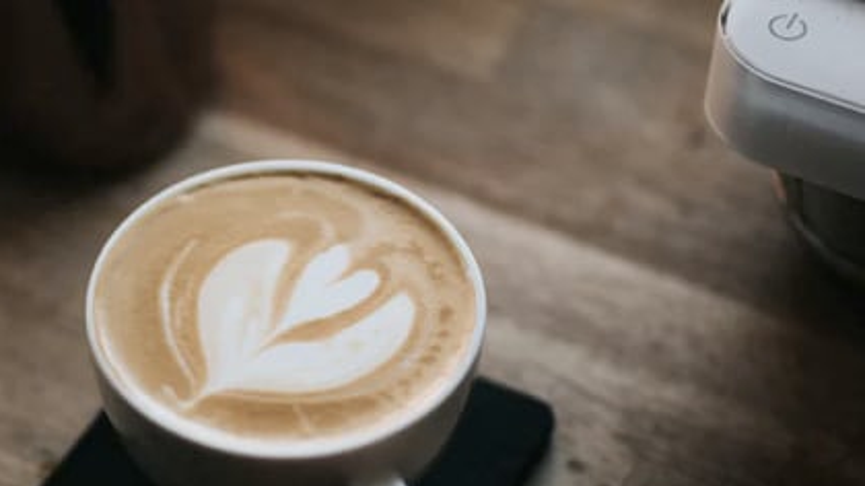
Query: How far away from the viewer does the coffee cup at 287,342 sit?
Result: Maybe 0.546 m.
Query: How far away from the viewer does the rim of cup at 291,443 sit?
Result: Maybe 0.522 m.
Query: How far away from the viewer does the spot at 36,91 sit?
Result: Maybe 0.665 m.
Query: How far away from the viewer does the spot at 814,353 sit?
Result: Maybe 0.638 m.
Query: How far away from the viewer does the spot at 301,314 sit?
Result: Maybe 0.551 m.
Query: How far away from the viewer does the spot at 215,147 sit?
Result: Maybe 0.704 m.
